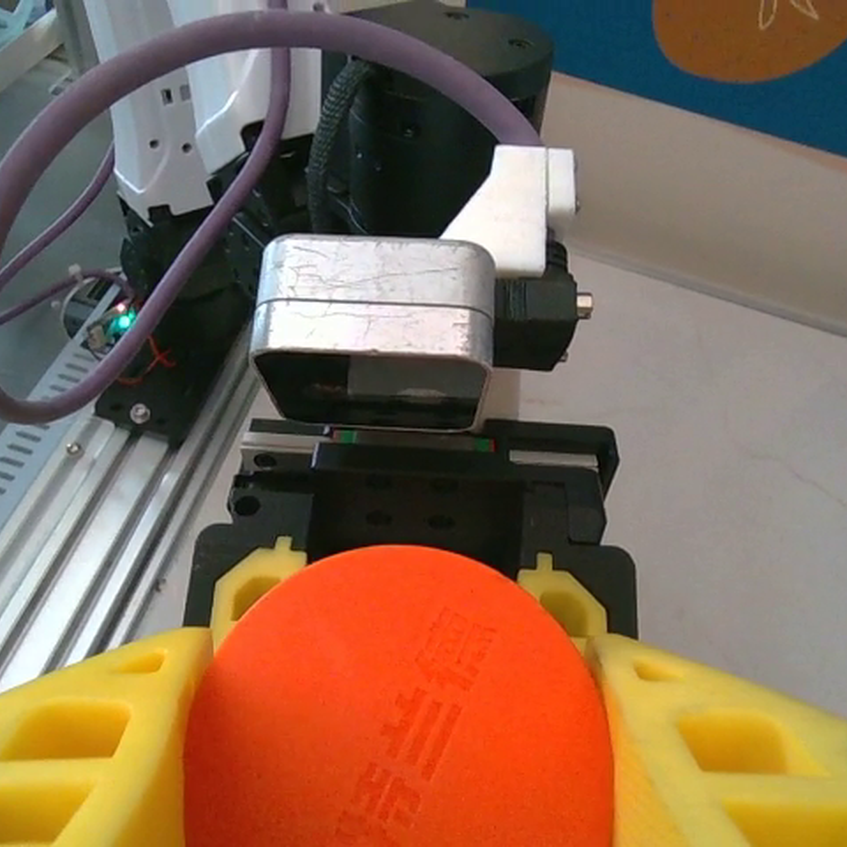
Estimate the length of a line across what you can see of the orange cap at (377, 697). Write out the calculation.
Real size ≈ 4.7 cm
Endpoints: (196, 697), (600, 697)
Apparent size = 600 − 196 = 404 px
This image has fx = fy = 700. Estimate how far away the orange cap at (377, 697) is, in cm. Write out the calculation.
Depth = focal length × real size ÷ apparent size = 700 × 4.7 ÷ 404 = 8.1 cm
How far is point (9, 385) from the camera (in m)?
0.504
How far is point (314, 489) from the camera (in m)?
0.172
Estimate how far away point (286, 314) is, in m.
0.113
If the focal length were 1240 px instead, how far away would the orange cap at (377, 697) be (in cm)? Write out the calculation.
Depth = focal length × real size ÷ apparent size = 1240 × 4.7 ÷ 404 = 14.4 cm
